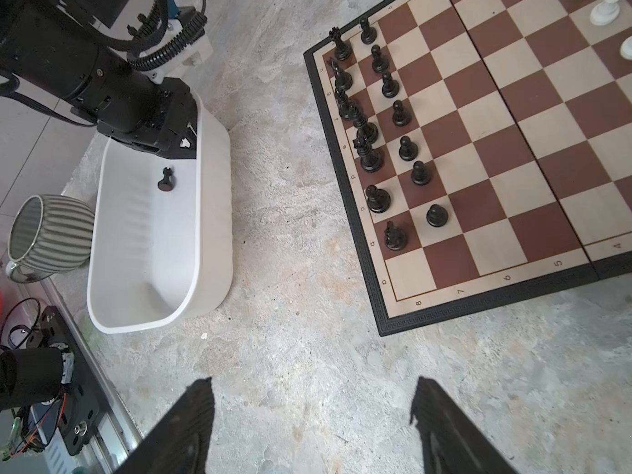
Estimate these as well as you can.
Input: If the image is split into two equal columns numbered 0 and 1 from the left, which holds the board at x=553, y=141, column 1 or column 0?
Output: Column 1
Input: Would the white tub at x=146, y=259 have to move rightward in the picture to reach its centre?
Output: Yes
